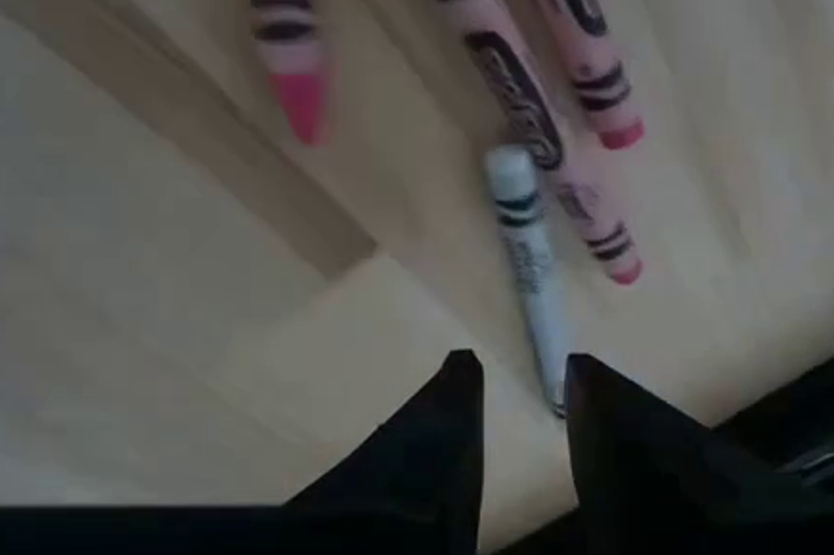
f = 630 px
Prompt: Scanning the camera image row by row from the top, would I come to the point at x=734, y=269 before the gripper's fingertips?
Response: Yes.

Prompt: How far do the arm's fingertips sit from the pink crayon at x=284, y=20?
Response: Approx. 7.0 centimeters.

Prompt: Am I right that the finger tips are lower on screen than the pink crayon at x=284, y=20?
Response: Yes.

